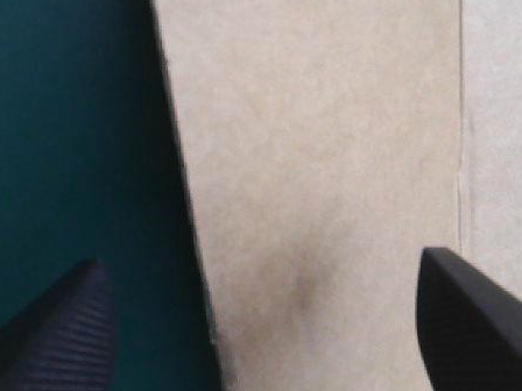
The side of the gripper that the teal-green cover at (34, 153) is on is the left.
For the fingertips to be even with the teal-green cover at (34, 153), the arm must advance 0.041 m.
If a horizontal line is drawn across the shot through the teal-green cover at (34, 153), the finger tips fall below it.
